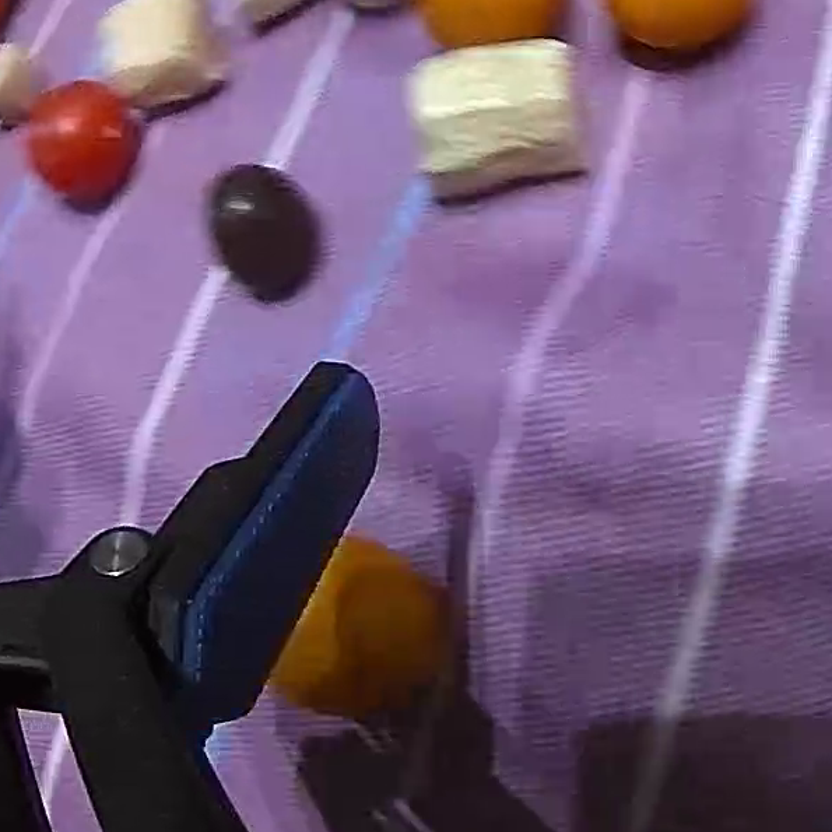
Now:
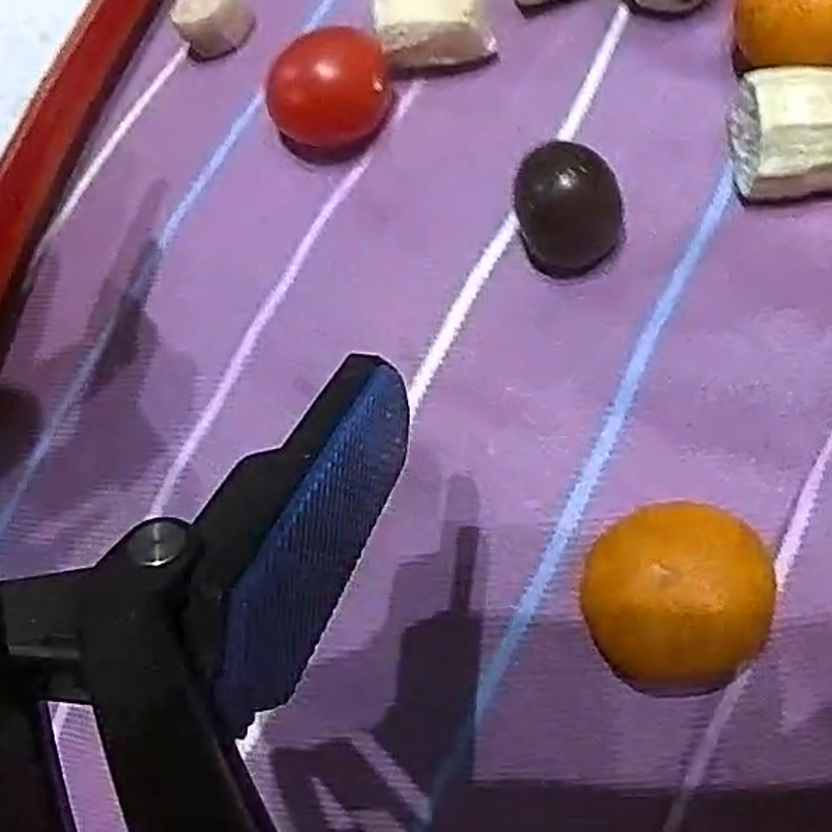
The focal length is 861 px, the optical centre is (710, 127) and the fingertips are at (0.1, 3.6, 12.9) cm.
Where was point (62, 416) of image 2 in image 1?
out of view
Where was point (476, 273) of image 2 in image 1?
[198, 306]
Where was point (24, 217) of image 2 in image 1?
out of view
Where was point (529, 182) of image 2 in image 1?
[216, 211]
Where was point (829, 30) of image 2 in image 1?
[499, 2]
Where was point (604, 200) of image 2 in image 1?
[293, 219]
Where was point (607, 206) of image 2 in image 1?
[297, 225]
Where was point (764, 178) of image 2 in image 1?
[439, 174]
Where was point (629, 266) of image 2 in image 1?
[331, 284]
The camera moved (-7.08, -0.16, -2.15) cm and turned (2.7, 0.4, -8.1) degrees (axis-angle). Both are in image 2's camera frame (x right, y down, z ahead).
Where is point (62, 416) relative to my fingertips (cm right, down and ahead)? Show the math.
Match in image 1: out of view, so can't triangulate
Estimated depth ≈ 16.2 cm
Right of the camera ≈ -16.3 cm
Down from the camera ≈ 7.3 cm
Offset = (right, down, depth) - fingertips = (-16.3, 7.3, 16.2) - (0.1, 3.6, 12.9) = (-16.4, 3.7, 3.3) cm
Between the fingers? no
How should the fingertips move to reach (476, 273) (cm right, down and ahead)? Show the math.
Match in image 1: (198, 306)
Lens distortion: too large to triangulate
Estimated depth ≈ 19.0 cm
Right of the camera ≈ -5.4 cm
Down from the camera ≈ 3.3 cm
Offset = (right, down, depth) - fingertips = (-5.4, 3.3, 19.0) - (0.1, 3.6, 12.9) = (-5.5, -0.3, 6.1) cm
Between the fingers? no
